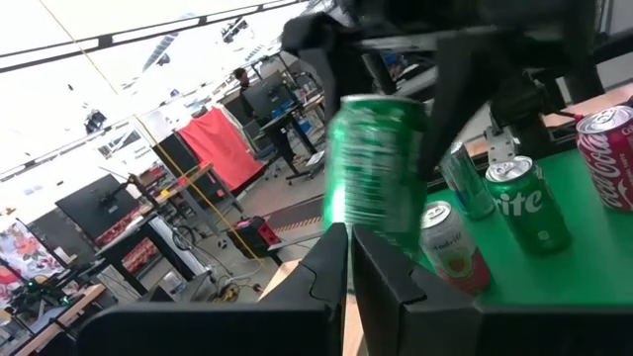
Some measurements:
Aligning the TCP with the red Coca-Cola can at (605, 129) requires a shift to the right.
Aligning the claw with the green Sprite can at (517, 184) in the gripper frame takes 229 mm to the right and 80 mm down.
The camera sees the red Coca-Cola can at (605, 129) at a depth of 365 mm.
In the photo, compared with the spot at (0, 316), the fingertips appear higher.
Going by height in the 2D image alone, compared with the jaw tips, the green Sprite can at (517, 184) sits higher.
